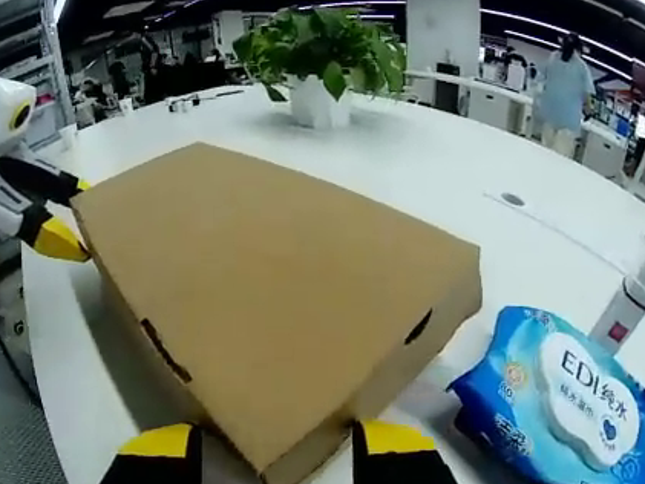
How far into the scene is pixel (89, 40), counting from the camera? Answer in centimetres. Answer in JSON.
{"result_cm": 411.5}
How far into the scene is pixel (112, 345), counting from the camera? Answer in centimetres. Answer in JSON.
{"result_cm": 20.7}
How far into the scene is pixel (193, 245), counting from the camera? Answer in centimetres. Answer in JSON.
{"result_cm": 16.3}
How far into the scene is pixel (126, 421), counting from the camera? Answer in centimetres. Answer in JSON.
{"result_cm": 15.6}
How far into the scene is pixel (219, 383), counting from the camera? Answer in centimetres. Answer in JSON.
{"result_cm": 9.7}
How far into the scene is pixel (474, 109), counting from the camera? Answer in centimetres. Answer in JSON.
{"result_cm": 269.3}
